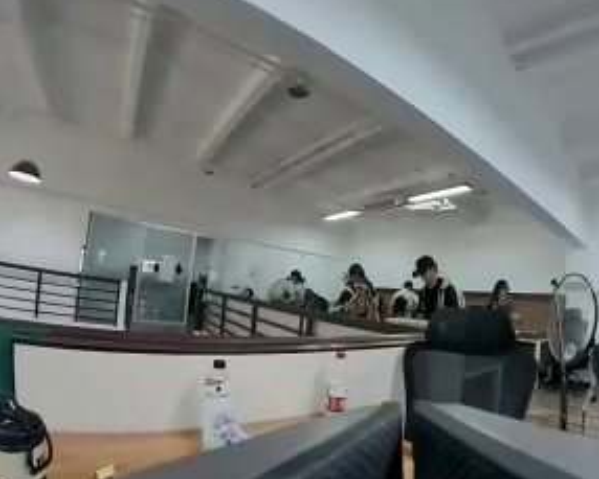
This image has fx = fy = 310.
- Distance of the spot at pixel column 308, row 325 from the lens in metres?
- About 2.8m from the camera.
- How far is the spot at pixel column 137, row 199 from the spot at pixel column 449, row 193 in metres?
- 4.8m
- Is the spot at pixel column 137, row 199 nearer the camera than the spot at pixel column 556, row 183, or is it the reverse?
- The closer one is the spot at pixel column 556, row 183.
